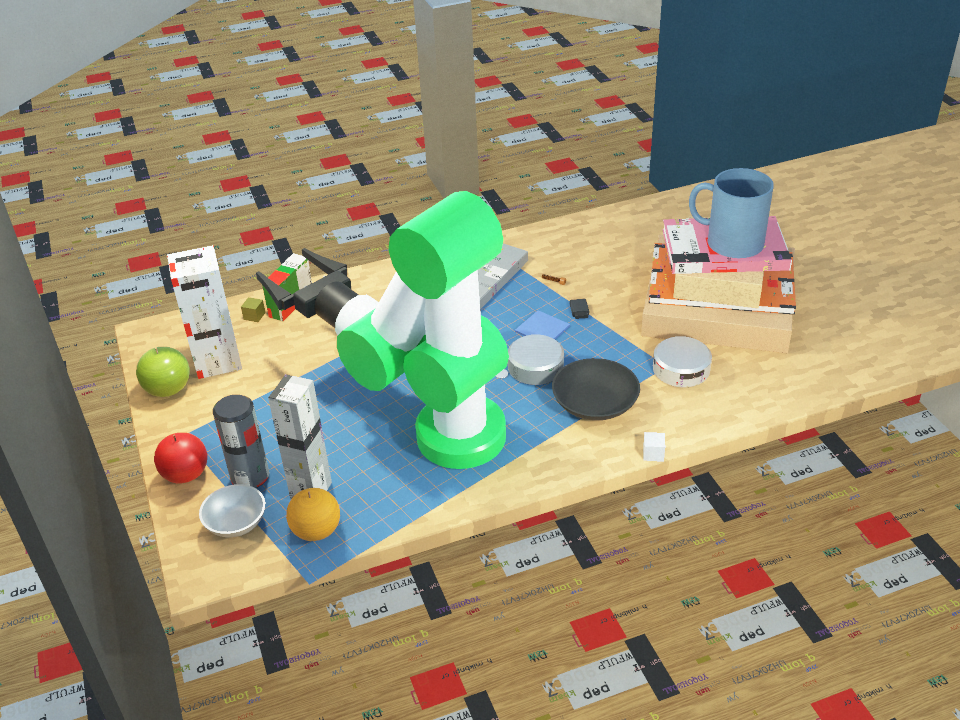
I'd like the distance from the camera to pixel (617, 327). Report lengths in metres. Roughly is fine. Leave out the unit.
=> 1.7
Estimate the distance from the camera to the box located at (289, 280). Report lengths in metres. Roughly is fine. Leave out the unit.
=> 1.7
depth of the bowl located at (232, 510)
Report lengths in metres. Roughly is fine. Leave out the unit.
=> 1.4
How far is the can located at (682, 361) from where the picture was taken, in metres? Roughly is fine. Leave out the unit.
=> 1.6
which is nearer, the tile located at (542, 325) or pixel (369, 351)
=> pixel (369, 351)
